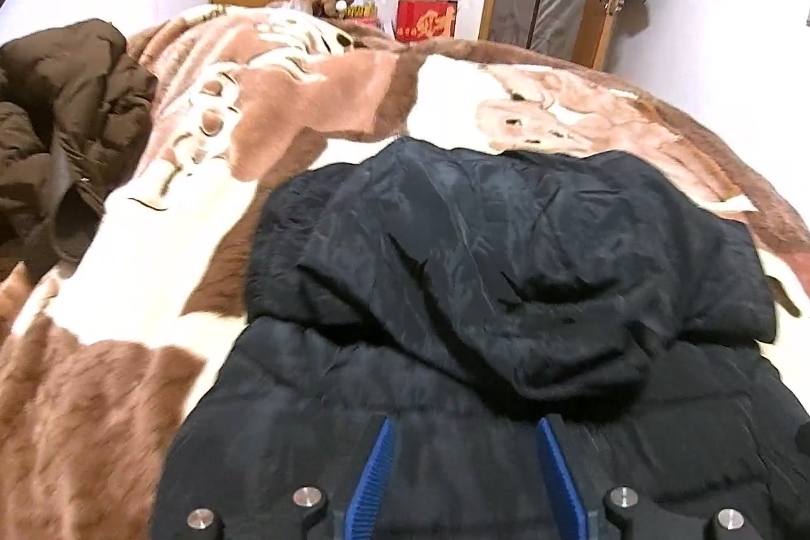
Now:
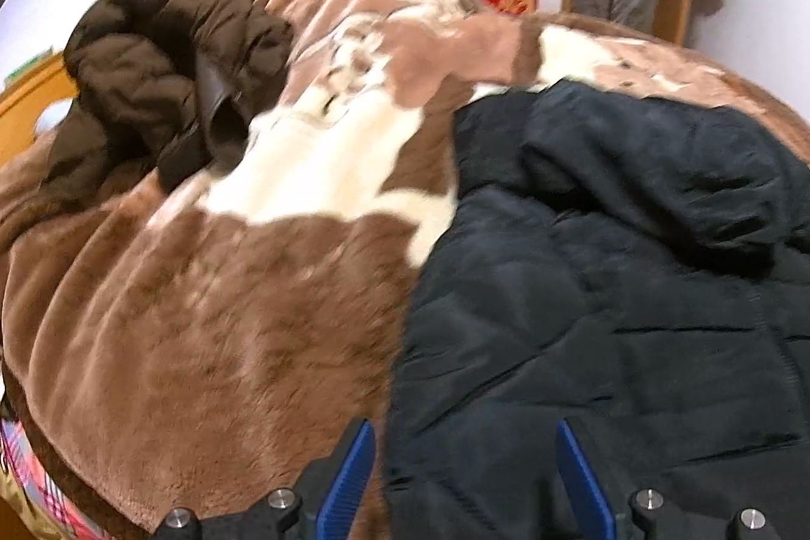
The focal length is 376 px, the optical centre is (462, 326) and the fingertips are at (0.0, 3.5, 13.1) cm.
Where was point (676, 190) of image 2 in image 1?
[497, 308]
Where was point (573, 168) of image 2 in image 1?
[355, 293]
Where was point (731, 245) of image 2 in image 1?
[568, 392]
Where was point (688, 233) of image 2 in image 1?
[503, 380]
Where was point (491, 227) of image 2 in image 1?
[241, 391]
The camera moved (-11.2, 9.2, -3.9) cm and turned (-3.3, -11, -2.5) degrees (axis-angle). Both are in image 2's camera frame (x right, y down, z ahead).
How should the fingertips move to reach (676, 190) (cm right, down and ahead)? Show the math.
Match in image 1: (497, 308)
Lens distortion: too large to triangulate
Depth: about 26.0 cm
Right of the camera: about 17.7 cm
Down from the camera: about -11.2 cm
Offset = (right, down, depth) - fingertips = (17.7, -11.2, 26.0) - (0.0, 3.5, 13.1) = (17.7, -14.7, 12.9) cm
Would closing now pinch that exact spot? no
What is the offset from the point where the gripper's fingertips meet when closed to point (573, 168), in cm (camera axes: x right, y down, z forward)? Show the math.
Match in image 1: (355, 293)
Lens distortion: too large to triangulate
Depth: about 28.0 cm
Right of the camera: about 9.1 cm
Down from the camera: about -12.9 cm
Offset = (right, down, depth) - fingertips = (9.1, -12.9, 28.0) - (0.0, 3.5, 13.1) = (9.1, -16.4, 14.9) cm
Would closing now pinch that exact spot? no
